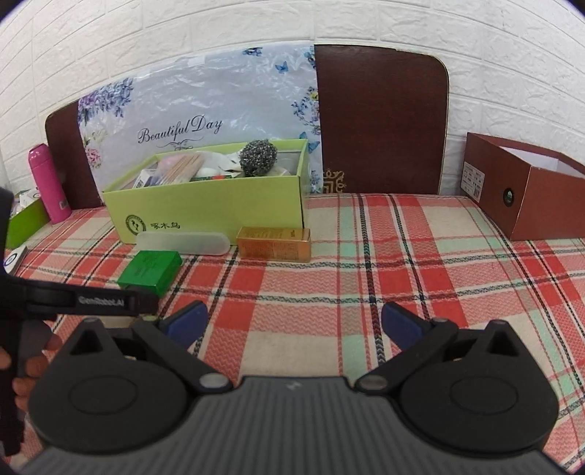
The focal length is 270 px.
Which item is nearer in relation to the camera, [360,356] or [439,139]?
[360,356]

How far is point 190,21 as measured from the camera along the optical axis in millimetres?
327

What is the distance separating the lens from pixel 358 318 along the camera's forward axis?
0.23 m

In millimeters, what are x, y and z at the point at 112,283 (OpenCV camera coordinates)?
(-226, 59, 284)

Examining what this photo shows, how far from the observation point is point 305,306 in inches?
9.87

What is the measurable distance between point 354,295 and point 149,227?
275 mm

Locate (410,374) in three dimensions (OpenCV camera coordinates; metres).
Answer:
(0.030, 0.035, 0.058)

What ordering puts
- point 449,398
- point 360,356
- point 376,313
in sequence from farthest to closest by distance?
point 376,313
point 360,356
point 449,398

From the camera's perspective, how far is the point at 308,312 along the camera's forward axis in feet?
0.80

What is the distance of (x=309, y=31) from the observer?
33.4 cm

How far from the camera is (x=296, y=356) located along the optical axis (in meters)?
0.21

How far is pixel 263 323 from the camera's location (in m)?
0.23

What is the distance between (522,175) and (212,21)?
511 mm

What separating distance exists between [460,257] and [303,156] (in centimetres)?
23.4

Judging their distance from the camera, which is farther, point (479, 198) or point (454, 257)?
point (479, 198)

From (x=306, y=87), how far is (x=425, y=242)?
0.28 m

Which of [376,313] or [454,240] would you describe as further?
[454,240]

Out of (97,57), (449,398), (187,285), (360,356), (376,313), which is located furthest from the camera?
(97,57)

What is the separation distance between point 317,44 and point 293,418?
1.418 feet

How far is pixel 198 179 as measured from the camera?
349mm

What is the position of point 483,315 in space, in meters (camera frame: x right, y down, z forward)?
(0.187, 0.078, 0.210)

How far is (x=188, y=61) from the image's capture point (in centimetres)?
35.1

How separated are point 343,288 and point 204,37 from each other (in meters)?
0.44
